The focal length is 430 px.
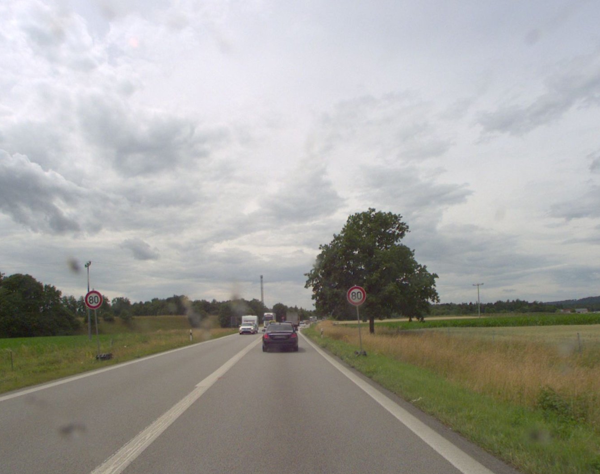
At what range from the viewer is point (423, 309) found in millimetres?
38966

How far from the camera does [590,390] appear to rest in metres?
7.02

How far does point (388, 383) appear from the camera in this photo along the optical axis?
31.7 ft

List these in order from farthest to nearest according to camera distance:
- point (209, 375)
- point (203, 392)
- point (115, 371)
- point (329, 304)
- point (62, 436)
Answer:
point (329, 304) → point (115, 371) → point (209, 375) → point (203, 392) → point (62, 436)

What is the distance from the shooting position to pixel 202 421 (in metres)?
6.27

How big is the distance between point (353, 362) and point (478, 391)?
16.3 ft

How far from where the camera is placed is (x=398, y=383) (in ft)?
31.5

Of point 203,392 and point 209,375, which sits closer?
point 203,392

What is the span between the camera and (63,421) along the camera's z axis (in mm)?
6223

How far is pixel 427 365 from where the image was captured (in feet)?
57.8

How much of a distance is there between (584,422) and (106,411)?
7.94 meters

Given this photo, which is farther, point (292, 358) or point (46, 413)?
point (292, 358)

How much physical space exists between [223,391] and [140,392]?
1.84 metres

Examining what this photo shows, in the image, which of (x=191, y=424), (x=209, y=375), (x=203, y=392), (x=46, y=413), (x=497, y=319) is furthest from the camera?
(x=497, y=319)

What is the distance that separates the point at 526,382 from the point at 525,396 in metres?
0.49

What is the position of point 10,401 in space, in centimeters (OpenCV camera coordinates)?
(-583, 320, 790)

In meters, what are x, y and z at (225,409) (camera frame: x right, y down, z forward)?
(-1.30, 2.94, 7.10)

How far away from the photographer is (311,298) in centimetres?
4403

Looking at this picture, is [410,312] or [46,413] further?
[410,312]

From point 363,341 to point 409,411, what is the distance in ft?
61.8

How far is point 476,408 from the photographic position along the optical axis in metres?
6.95

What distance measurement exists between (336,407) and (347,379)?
355 centimetres

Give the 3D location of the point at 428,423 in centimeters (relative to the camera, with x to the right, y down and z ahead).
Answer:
(188, 266, 607)
